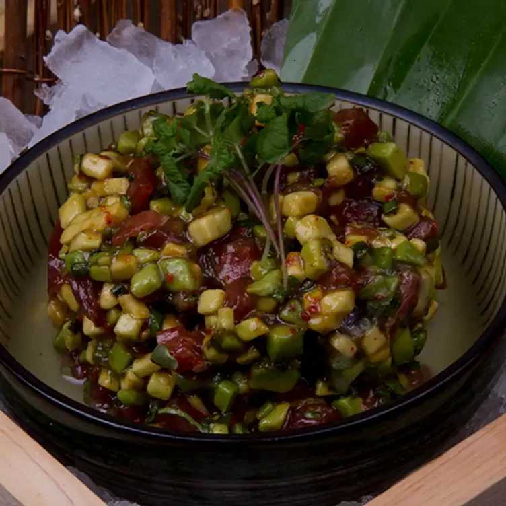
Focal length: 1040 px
Input: How far from the camera would you say the green diced vegetable at pixel (273, 378) is, in cm?
Output: roughly 28.6 cm
Input: The point at (457, 22) or the vegetable salad at pixel (244, 266), which one's closer?
Output: the vegetable salad at pixel (244, 266)
Input: Would you say the point at (389, 260) is behind the point at (431, 17), depth-wise, from the camera's view? True or false?
Output: false
Input: Tell me how far into the scene the point at (282, 375) sits, measured from the camera. Report lengths in cm.
Output: roughly 28.6 cm
